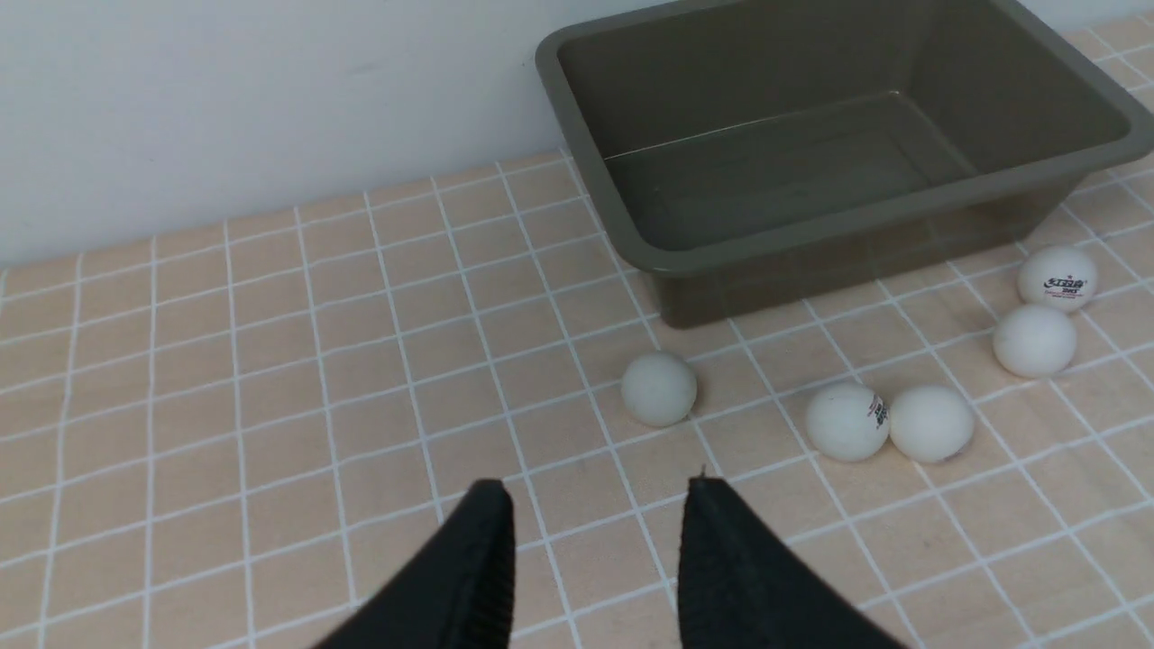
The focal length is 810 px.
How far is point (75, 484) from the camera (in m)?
0.436
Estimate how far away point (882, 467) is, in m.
0.420
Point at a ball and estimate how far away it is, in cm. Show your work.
Pixel: (847, 420)
Edge pixels: (847, 382), (847, 461)
Span in the image = 461 − 382 = 79 px
Real span ≈ 3.9 cm
Distance = focal length × real span ÷ span in the image = 810 × 3.9 ÷ 79 = 40.0 cm
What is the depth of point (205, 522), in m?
0.419
